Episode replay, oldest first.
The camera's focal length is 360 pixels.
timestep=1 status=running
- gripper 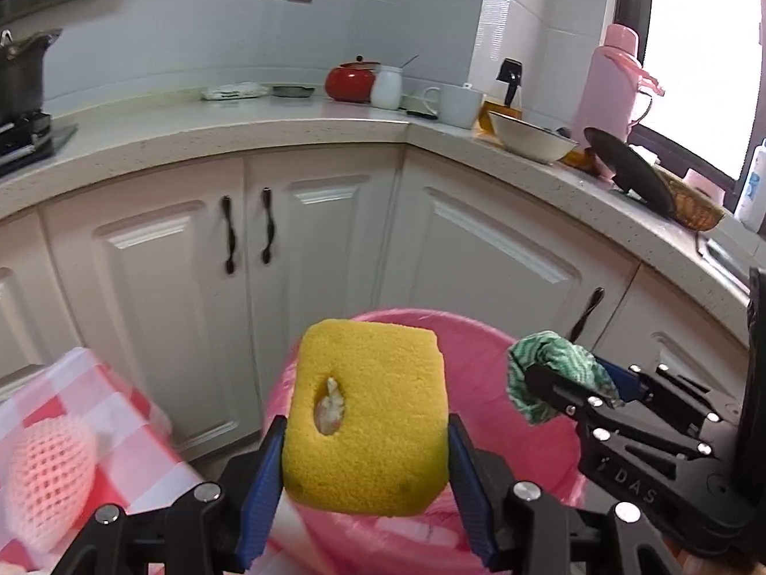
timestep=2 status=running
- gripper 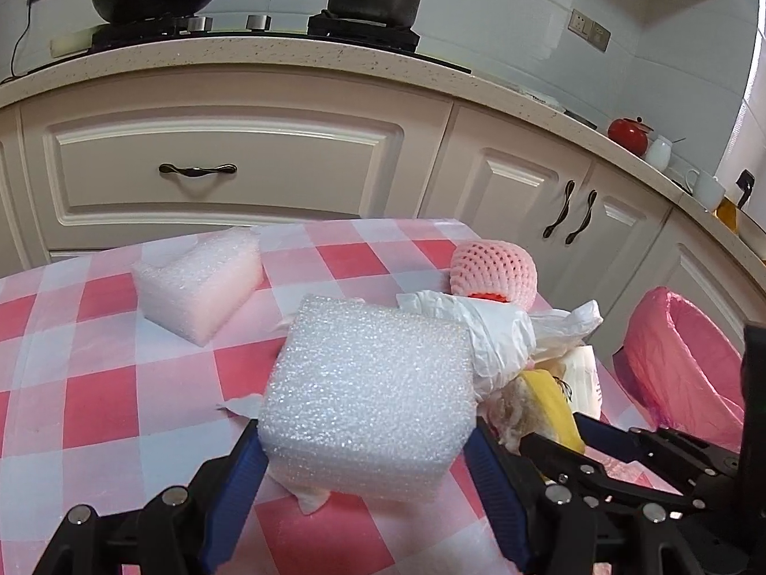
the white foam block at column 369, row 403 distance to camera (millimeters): 112
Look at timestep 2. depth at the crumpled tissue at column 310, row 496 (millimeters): 169
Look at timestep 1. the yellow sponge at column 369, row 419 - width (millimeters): 52
